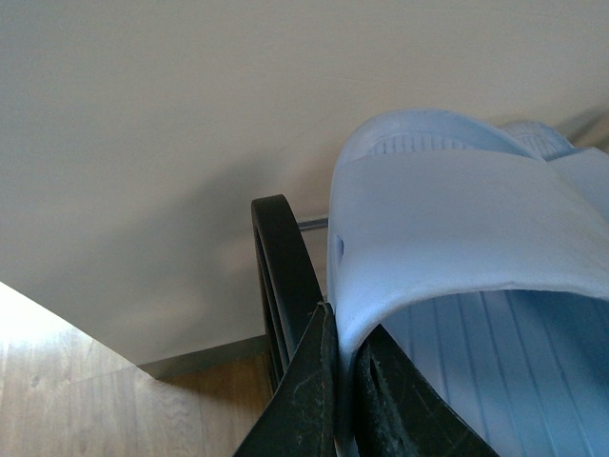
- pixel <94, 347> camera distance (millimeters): 670
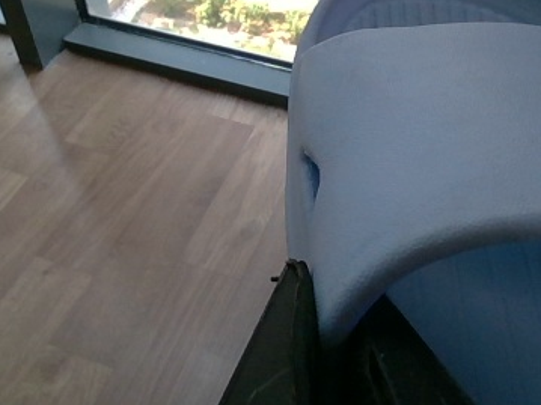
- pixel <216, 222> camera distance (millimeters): 994
